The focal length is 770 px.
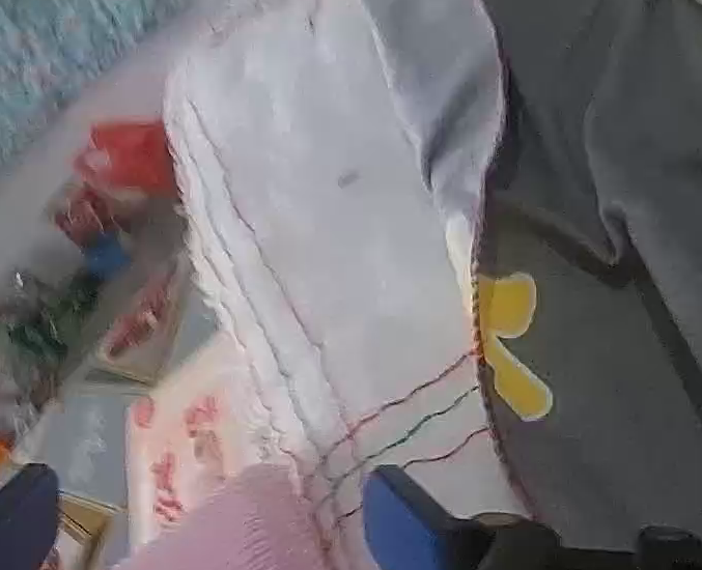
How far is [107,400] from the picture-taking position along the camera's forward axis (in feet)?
1.600

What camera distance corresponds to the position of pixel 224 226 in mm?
314

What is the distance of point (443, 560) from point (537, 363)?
104 millimetres

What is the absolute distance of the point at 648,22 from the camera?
9.04 inches

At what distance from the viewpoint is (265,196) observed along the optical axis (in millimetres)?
305

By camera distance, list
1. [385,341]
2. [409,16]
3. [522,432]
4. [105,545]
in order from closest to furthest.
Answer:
[522,432] → [385,341] → [409,16] → [105,545]

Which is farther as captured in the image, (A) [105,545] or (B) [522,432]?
(A) [105,545]

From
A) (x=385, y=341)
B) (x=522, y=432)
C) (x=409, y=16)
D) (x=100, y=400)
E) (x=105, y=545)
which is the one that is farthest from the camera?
(x=100, y=400)

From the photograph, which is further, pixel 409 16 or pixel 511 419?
pixel 409 16

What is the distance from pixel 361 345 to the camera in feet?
0.774

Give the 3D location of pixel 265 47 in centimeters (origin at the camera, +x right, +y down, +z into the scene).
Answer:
(-3.9, -11.5, 36.2)

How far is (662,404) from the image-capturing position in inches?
6.75

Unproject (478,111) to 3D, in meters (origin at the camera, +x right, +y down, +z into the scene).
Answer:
(0.043, -0.056, 0.249)

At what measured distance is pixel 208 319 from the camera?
437 mm

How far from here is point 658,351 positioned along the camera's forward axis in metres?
0.179

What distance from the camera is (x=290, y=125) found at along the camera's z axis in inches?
12.49

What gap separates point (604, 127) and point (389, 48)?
11.2 centimetres

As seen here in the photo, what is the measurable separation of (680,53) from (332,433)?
6.18 inches

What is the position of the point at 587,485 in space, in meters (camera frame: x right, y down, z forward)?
(0.057, 0.046, 0.172)

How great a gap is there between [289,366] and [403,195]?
6.8 cm

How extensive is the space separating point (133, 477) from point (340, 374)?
0.137 metres

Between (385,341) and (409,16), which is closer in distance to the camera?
(385,341)

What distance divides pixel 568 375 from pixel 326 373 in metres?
0.081
